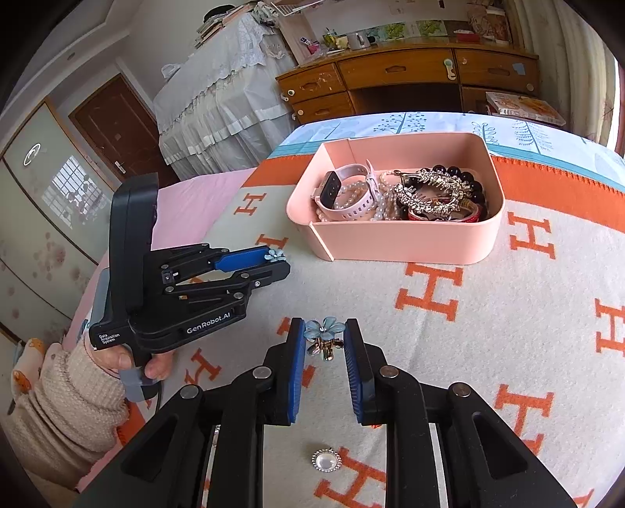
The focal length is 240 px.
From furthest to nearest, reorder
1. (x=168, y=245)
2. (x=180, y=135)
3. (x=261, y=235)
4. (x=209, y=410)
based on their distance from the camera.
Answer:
(x=180, y=135), (x=168, y=245), (x=261, y=235), (x=209, y=410)

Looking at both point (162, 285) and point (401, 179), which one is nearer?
point (162, 285)

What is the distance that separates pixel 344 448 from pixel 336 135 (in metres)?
0.416

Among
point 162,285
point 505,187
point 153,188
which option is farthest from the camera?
point 505,187

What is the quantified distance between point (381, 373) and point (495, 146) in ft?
1.012

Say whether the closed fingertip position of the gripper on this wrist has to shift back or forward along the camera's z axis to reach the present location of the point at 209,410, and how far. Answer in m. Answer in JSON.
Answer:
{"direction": "back", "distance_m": 0.069}

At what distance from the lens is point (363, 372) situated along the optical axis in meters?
0.076

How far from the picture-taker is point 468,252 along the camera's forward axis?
147mm

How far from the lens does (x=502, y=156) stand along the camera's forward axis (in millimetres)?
202

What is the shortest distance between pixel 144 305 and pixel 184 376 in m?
0.122

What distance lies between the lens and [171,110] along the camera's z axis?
1374mm

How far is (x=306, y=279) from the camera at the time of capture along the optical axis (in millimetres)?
212

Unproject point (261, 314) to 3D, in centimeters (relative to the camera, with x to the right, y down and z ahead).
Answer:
(-5.7, 4.3, 21.1)

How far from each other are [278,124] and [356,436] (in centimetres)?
140.2

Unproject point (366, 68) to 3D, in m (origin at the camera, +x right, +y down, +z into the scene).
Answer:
(0.179, -0.827, 0.726)

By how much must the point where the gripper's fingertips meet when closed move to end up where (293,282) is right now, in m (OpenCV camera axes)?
(-0.028, -0.023, 0.087)

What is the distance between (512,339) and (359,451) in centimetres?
12.4

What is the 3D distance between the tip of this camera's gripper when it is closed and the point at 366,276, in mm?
76

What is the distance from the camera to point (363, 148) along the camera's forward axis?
9.40 inches

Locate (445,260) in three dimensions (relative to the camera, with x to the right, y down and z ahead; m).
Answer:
(0.092, -0.005, 0.164)

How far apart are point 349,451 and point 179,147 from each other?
87.49 inches

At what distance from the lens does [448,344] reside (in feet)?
0.448

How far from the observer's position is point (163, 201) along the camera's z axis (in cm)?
101.0

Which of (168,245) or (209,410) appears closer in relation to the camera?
(209,410)

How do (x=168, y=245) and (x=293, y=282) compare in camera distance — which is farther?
(x=168, y=245)

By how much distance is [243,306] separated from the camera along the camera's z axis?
0.156 m

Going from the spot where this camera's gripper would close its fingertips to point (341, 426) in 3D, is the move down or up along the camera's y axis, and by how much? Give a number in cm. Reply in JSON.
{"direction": "down", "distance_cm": 6.8}
